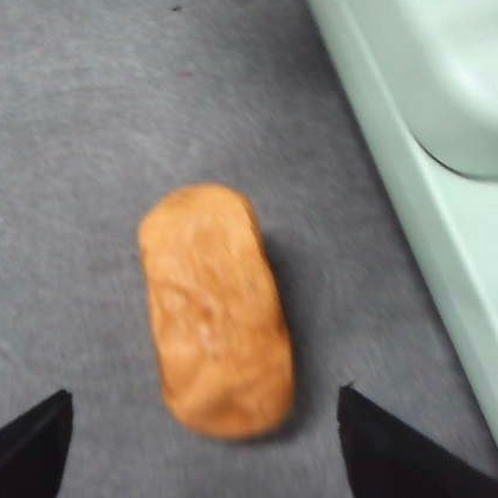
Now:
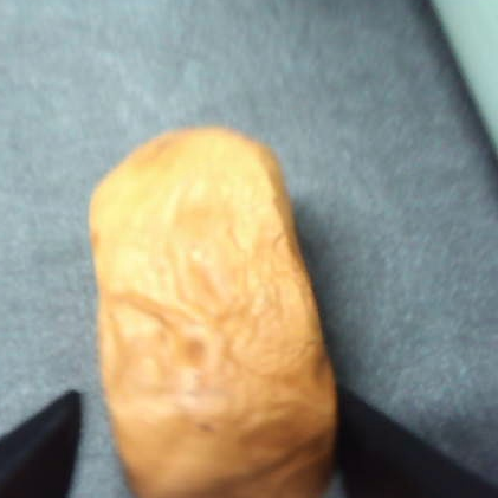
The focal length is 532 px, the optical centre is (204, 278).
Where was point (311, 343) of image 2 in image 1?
[275, 310]
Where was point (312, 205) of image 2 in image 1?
[277, 237]
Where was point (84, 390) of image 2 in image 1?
[124, 358]
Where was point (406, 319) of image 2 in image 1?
[339, 314]
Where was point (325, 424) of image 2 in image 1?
[283, 357]
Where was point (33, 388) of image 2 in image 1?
[90, 356]
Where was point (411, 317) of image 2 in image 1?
[342, 313]
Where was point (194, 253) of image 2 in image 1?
[205, 258]
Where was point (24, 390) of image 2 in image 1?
[83, 358]
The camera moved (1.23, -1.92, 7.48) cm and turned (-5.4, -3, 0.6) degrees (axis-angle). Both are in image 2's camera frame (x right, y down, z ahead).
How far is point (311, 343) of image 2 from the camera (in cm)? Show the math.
In image 1: (275, 310)
Lens distortion: small
Corrected for the turn = (275, 310) rotated by (5.4, 3, -0.6) degrees = (304, 259)
Disparity in y = 259 - 343 = -84 px
Pixels from centre = 259 - 278 = -19 px
Depth = (focal length · move down - pixels from centre · move ahead) / disparity = (532 · (-1.92) - (-19) · 7.48) / (-84) = (-1021.44 - (-142.12)) / (-84) = -879.32 / (-84) = 10.5 cm
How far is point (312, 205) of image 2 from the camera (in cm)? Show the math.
In image 1: (277, 237)
Lens distortion: small
Corrected for the turn = (277, 237) rotated by (5.4, 3, -0.6) degrees = (306, 185)
Disparity in y = 185 - 205 = -20 px
Pixels from centre = 185 - 278 = -93 px
Depth = (focal length · move down - pixels from centre · move ahead) / disparity = (532 · (-1.92) - (-93) · 7.48) / (-20) = (-1021.44 - (-695.64)) / (-20) = -325.8 / (-20) = 16.3 cm
